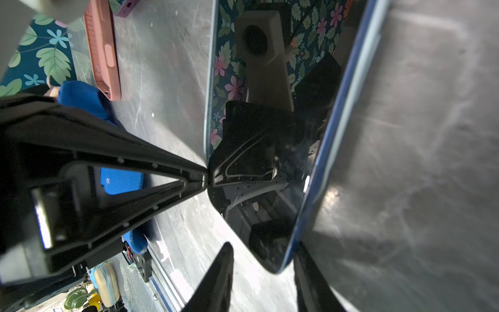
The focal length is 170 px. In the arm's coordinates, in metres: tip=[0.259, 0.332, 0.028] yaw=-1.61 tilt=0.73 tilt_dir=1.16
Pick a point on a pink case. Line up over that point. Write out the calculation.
Pink case: at (99, 35)
Going straight down, the gripper lands at: (263, 246)
Error right in the image ≈ -0.221 m
Error up in the image ≈ 0.145 m
Image right, in the arm's axes = (cos(yaw), sin(yaw)) = (cos(-1.61), sin(-1.61)) = (-0.039, -0.999)
Image up, in the arm's axes = (-sin(yaw), cos(yaw)) = (0.999, -0.039)
Move = error right * image right + error up * image up = -0.221 * (-0.039, -0.999) + 0.145 * (0.999, -0.039) = (0.153, 0.215) m
Goal = tip + move = (0.259, 0.332) + (0.153, 0.215) = (0.412, 0.547) m
Distance to move = sqrt(0.153^2 + 0.215^2) = 0.264 m
Lined up before moving (within 0.02 m)? 0.264 >= 0.02, so no
